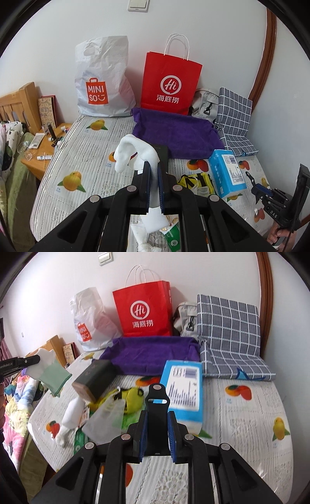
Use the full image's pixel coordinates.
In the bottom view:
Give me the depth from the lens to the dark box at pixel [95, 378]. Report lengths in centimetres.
28.8

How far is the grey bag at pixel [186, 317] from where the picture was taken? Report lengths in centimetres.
42.9

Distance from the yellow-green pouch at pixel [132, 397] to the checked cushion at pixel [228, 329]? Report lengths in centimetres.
39.1

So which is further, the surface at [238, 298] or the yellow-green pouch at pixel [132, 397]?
surface at [238, 298]

